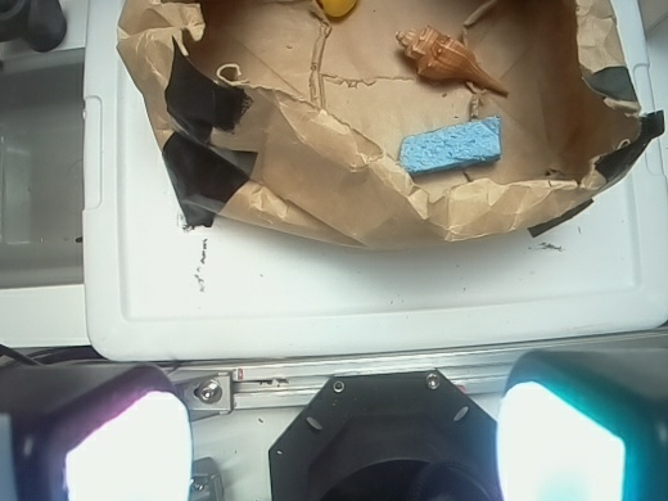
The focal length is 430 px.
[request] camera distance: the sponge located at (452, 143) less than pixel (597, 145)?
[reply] nope
